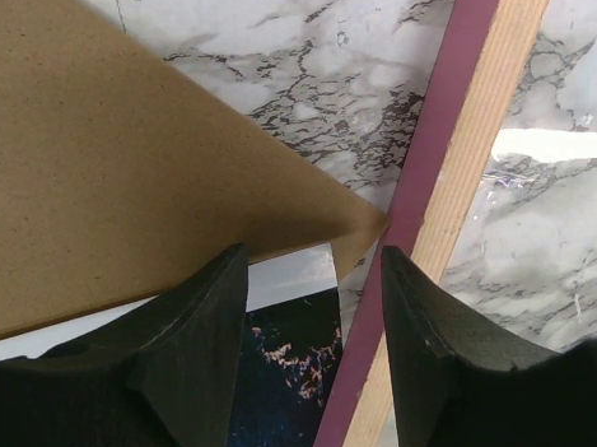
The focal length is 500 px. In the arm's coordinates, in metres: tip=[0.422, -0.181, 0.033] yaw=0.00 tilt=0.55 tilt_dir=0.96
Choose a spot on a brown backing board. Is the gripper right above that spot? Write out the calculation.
Brown backing board: at (91, 175)
Going straight down, the gripper lands at: (303, 239)
Error right in the image ~ -0.057 m
Error up in the image ~ 0.029 m
Image right, in the arm's axes = (cos(yaw), sin(yaw)) = (cos(0.00), sin(0.00)) = (1.000, 0.000)
Image up, in the arm's axes = (-sin(yaw), cos(yaw)) = (0.000, 1.000)
Move = error right * image right + error up * image up = -0.057 * (1.000, 0.000) + 0.029 * (0.000, 1.000) = (-0.057, 0.029) m
New position = tip + move = (0.422, -0.181) + (-0.057, 0.029) = (0.365, -0.152) m
Length of the move = sqrt((-0.057)**2 + 0.029**2) = 0.064 m
Lined up (within 0.02 m)? 0.064 >= 0.02, so no
